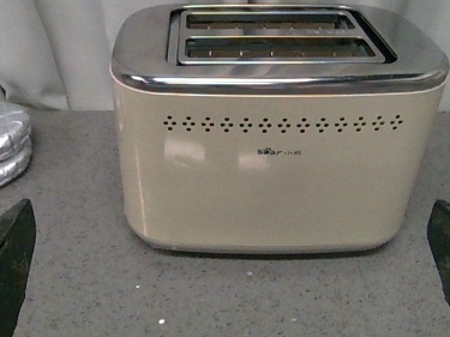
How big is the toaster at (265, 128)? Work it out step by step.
Physical size ≈ 23.0 cm
Opposite edges: (118, 128), (430, 128)
Size in pixels = 430 - 118 = 312 px
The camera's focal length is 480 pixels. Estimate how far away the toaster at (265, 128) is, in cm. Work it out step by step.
Depth = focal length · physical size / size in pixels = 480 · 23.0 / 312 = 35.4 cm
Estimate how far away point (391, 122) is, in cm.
33.9
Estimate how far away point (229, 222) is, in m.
0.390
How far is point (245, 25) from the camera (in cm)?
42.7
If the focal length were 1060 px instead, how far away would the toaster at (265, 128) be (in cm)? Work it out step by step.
Depth = focal length · physical size / size in pixels = 1060 · 23.0 / 312 = 78.1 cm
